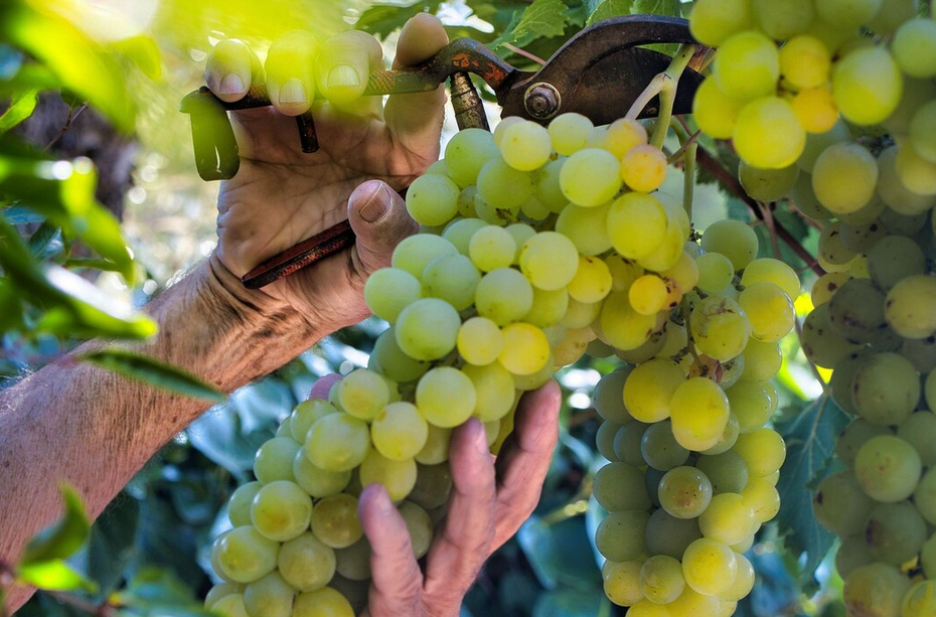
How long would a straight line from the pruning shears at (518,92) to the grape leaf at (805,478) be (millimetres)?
247 millimetres

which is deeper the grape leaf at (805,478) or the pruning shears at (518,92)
The grape leaf

